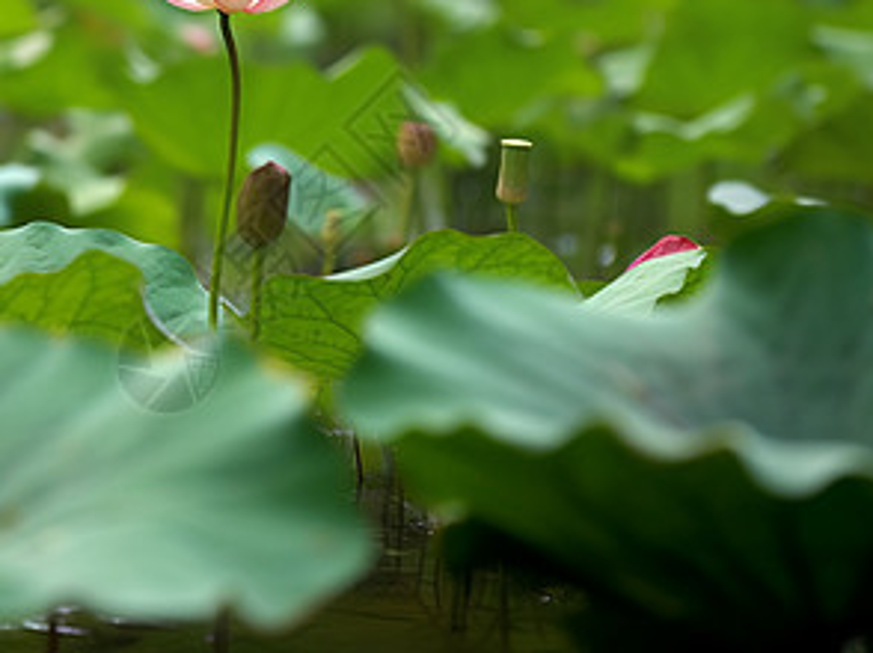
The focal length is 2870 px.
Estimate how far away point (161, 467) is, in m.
1.960
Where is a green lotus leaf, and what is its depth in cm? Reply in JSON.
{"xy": [54, 283], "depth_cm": 243.5}
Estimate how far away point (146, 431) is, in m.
1.986
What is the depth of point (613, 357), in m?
2.082
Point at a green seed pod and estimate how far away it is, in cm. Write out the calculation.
Location: (262, 206)
Opposite edges: (253, 247), (271, 161)
Apparent size = √((271 − 253)² + (247 − 161)²) = 88 px
True size ≈ 8.1 cm
Depth = focal length × true size / apparent size = 2870 × 8.1 / 88 = 264.2 cm
